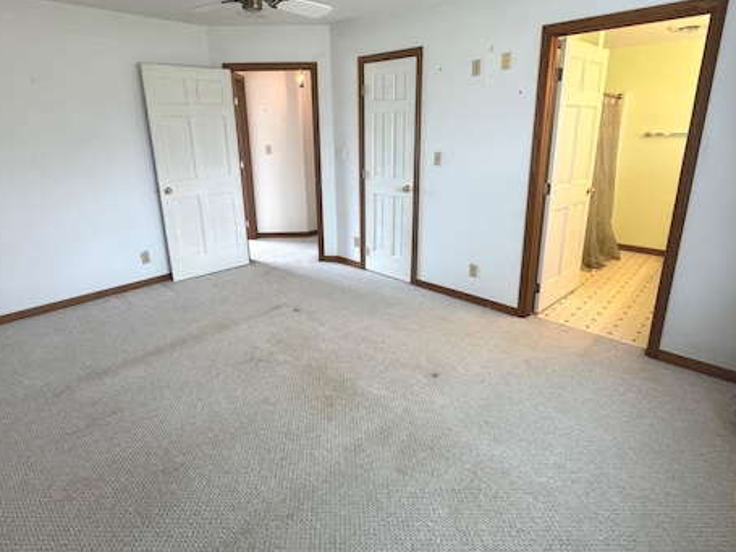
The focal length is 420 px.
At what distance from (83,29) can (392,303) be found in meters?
3.18

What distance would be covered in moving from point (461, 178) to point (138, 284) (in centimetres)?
298

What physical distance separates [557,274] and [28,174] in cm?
410

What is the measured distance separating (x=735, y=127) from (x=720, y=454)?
156 cm

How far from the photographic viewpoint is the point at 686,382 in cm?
242

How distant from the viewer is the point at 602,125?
4.27m

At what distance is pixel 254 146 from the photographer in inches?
210

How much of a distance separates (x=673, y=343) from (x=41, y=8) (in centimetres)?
475

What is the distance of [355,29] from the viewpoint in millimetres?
3548

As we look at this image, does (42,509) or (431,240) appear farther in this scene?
(431,240)

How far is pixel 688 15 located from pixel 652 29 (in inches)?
72.3

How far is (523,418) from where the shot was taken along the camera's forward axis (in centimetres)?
216

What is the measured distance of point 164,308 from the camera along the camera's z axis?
3402 millimetres

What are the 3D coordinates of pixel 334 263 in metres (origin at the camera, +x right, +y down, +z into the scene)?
(-0.37, -0.16, 4.50)

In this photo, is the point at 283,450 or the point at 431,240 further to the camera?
the point at 431,240

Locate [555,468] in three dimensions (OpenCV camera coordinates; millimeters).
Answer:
(791, 800, 1866)

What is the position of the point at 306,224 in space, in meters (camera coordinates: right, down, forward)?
(-0.84, -0.73, 5.69)

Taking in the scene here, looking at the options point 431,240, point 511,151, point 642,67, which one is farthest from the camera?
point 642,67

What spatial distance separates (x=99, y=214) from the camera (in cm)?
347

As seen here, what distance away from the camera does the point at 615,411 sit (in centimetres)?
220

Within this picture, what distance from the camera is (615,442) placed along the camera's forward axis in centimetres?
200

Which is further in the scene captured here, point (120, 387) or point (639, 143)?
point (639, 143)

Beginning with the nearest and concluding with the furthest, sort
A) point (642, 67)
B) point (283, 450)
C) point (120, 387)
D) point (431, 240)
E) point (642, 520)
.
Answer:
point (642, 520)
point (283, 450)
point (120, 387)
point (431, 240)
point (642, 67)
